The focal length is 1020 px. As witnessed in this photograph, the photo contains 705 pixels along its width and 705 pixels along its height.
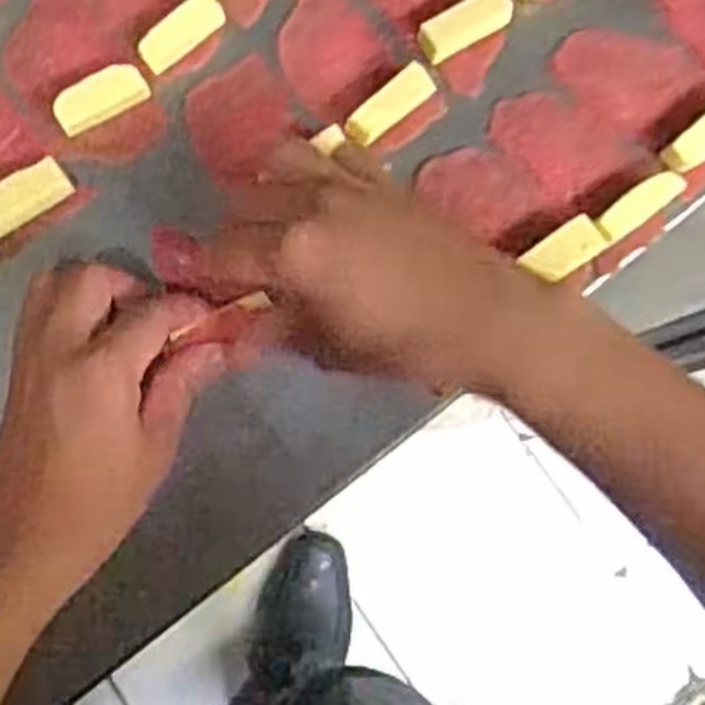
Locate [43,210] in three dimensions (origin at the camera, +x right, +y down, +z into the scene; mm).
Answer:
(-152, -70, 487)

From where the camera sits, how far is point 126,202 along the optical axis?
1.643ft

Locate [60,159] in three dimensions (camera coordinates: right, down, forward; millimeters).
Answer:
(-146, -96, 491)

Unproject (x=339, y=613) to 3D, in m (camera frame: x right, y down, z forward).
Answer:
(-0.021, 0.330, 1.358)

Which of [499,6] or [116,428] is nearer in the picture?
[116,428]

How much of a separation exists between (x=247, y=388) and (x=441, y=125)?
167 millimetres

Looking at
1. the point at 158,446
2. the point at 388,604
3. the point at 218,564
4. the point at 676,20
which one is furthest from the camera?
the point at 388,604

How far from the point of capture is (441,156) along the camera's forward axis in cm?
52.0

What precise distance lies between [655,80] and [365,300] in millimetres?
245

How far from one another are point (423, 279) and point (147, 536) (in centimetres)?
20.0

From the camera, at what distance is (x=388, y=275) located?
1.269ft

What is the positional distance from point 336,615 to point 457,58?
958 millimetres

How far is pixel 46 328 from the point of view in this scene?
0.43 m

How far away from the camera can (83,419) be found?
0.41 metres

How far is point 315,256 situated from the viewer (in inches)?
15.47

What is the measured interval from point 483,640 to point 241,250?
1103mm

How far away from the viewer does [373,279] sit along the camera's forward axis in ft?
1.27

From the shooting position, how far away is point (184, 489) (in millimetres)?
497

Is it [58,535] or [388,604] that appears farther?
[388,604]

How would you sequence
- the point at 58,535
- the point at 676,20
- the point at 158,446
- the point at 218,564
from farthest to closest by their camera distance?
the point at 676,20, the point at 218,564, the point at 158,446, the point at 58,535

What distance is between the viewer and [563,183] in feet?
1.74

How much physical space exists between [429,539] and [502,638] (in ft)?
0.53
